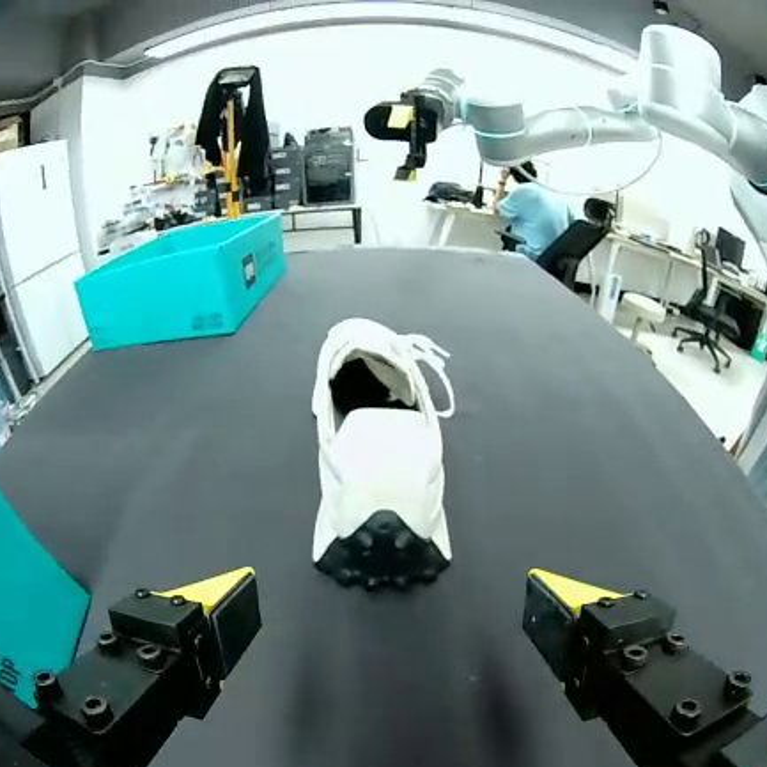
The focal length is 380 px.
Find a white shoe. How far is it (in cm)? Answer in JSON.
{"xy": [383, 523], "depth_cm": 18.0}
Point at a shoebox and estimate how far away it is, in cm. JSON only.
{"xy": [193, 282], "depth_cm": 45.3}
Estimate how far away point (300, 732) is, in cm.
15.1
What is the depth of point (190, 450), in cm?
32.0
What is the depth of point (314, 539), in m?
0.255
